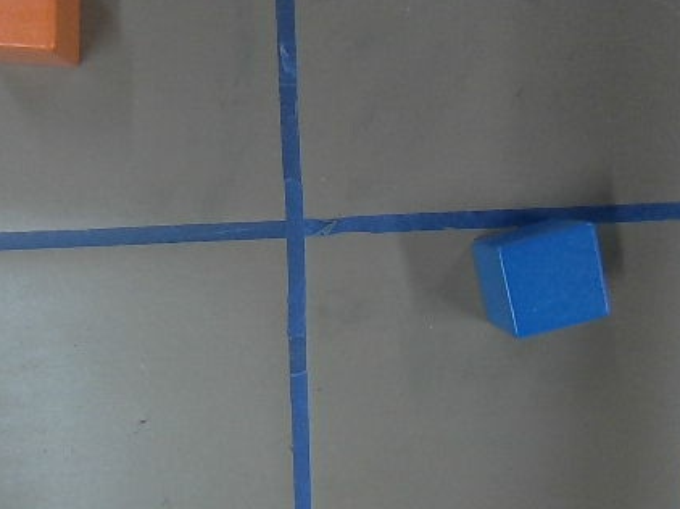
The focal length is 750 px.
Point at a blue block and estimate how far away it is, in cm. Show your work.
Position in the image: (539, 273)
Edge pixels: (483, 292), (600, 263)
Size in the image = √((600 − 483)² + (292 − 263)²) = 121 px
True size ≈ 6.0 cm
Distance from the camera = focal length × true size ÷ size in the image = 750 × 6.0 ÷ 121 = 37.2 cm
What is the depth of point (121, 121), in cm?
40.9
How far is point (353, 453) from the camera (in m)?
0.45
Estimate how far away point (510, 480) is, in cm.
44.8
